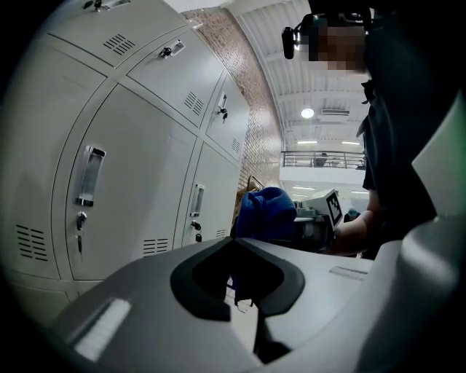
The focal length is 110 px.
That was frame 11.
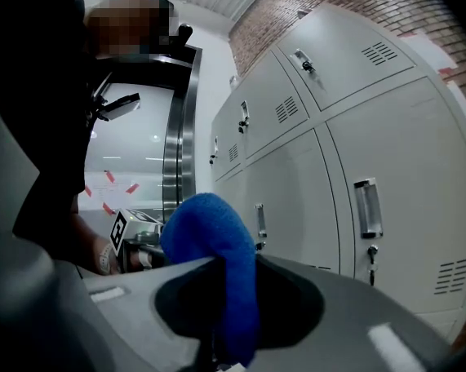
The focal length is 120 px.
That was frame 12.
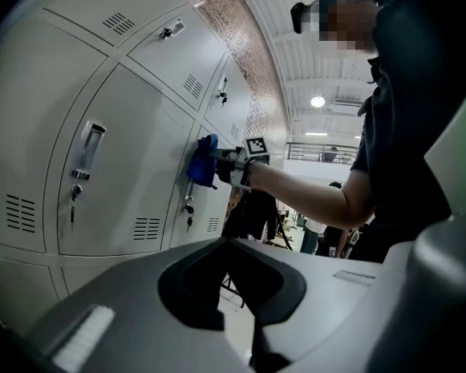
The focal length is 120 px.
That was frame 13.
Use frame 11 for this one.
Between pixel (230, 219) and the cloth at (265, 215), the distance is 0.447 metres.
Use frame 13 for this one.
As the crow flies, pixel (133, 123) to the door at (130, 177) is 0.121 metres.
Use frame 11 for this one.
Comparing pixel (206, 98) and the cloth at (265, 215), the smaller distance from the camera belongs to the cloth at (265, 215).
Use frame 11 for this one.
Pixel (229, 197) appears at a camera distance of 0.520 metres.
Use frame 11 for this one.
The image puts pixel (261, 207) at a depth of 0.122 metres.
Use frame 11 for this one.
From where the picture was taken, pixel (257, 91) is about 2.106 metres away.
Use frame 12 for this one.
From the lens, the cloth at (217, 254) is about 0.091 metres away.
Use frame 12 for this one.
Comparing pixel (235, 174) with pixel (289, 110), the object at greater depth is pixel (235, 174).
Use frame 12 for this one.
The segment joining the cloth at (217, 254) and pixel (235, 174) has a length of 0.453 metres.
